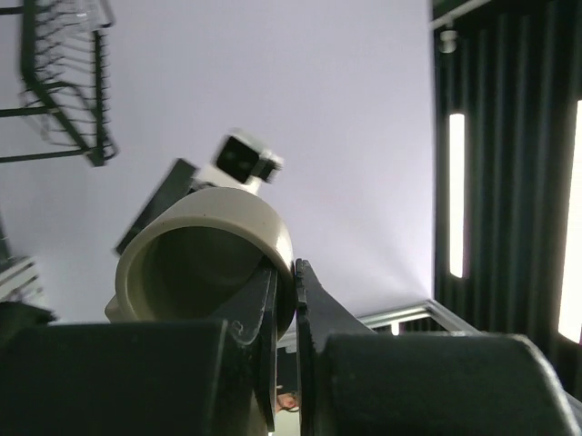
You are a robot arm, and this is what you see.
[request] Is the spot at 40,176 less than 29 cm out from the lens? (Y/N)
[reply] N
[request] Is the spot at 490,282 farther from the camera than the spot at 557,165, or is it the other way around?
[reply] the spot at 490,282
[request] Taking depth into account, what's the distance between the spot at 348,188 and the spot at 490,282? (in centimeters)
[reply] 208.9 cm
